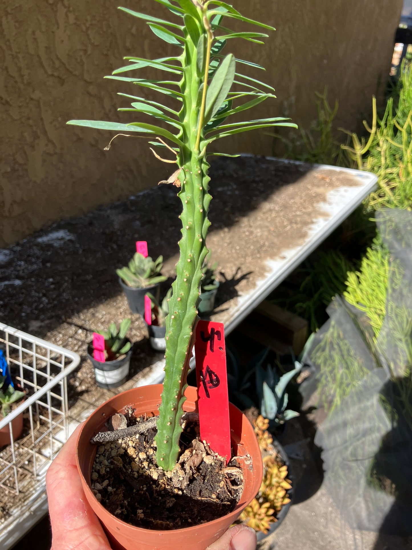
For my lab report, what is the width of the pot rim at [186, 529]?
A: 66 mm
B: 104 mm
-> B: 104 mm
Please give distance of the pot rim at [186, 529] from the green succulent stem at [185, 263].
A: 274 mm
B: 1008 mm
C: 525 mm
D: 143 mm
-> D: 143 mm
